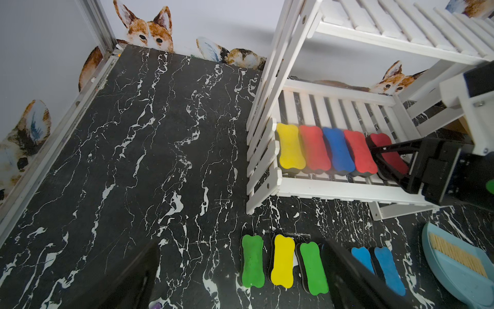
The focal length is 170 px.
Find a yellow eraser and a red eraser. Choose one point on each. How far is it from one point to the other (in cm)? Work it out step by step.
Yellow eraser: pixel (282, 273), depth ≈ 28.8 cm
Red eraser: pixel (318, 161), depth ≈ 23.9 cm
Offset across the image ≈ 18.1 cm
Depth offset = 28.8 − 23.9 = 4.9 cm
Total distance = √(offset across the image² + depth offset²) = √(18.1² + 4.9²) = 18.8 cm
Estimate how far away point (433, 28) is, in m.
0.194
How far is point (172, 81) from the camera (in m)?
0.468
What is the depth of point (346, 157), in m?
0.247
